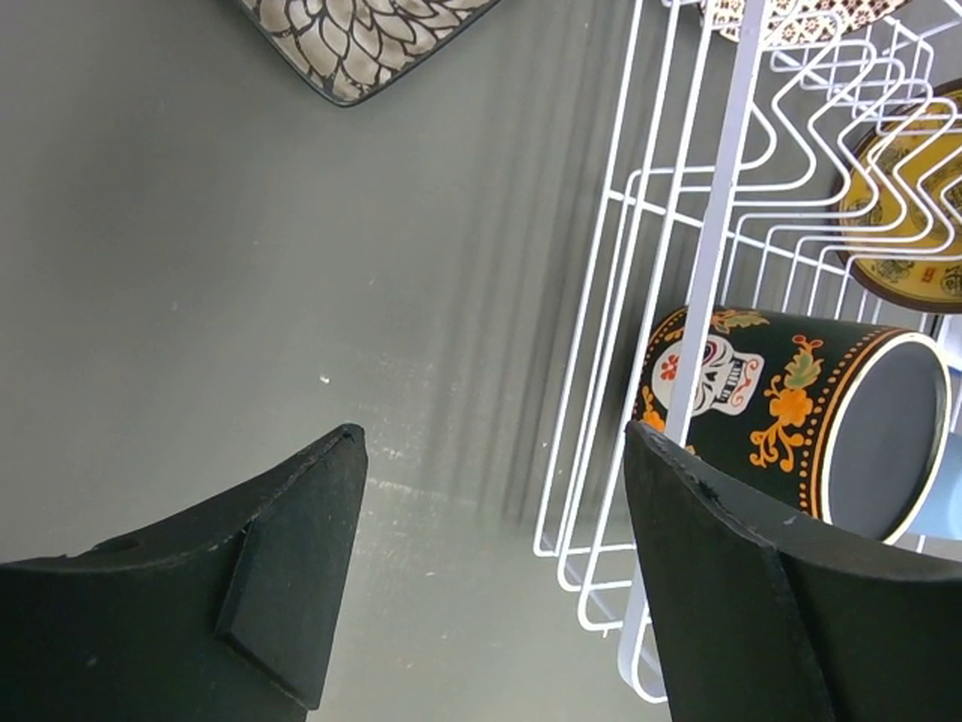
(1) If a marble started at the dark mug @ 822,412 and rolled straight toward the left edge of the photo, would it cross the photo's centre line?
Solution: yes
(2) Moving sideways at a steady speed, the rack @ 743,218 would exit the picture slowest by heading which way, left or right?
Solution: left
